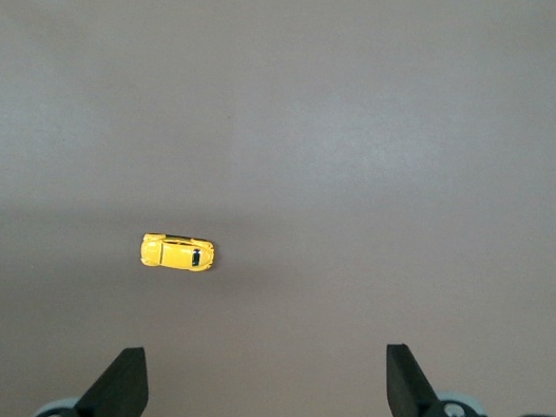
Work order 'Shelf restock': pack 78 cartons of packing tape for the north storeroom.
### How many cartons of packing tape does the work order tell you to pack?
The work order says to pack 78 cartons of packing tape.

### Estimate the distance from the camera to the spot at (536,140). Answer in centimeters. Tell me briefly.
58.8cm, roughly.

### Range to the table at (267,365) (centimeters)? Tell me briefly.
That's 63.1cm.

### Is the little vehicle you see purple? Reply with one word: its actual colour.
Yellow

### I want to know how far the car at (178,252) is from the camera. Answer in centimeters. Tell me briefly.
The camera is 58.0cm from the car at (178,252).

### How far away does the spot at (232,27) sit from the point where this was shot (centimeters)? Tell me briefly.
Roughly 59.1cm from the viewpoint.

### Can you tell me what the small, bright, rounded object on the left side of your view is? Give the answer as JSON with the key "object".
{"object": "toy car"}

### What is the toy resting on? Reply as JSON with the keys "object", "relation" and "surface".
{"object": "toy car", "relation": "on", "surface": "plain grey surface"}

